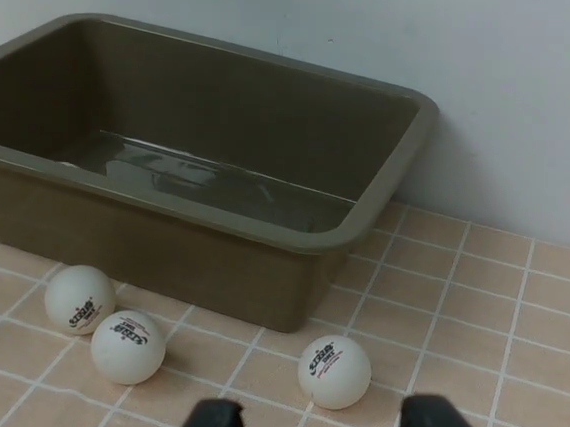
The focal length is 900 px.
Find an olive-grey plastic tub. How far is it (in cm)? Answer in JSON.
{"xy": [171, 158], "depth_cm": 71.5}
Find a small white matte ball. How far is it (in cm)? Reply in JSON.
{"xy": [127, 345], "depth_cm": 48.0}
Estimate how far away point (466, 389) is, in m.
0.527
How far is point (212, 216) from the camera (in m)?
0.490
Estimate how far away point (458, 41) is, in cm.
62.5
